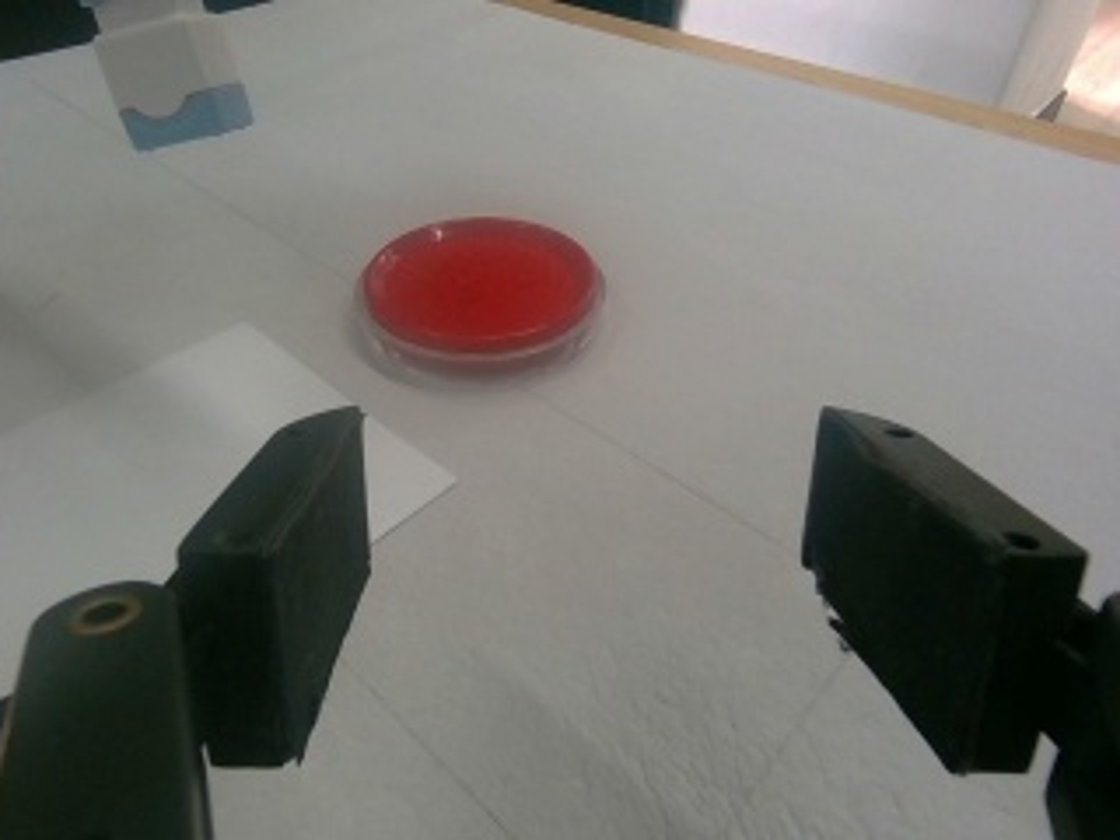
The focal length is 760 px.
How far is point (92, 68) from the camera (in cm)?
43.4
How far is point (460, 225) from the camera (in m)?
0.269
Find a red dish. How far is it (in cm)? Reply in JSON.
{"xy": [484, 292], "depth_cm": 24.2}
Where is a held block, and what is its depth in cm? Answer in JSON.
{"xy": [173, 82], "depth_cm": 15.9}
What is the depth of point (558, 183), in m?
0.328
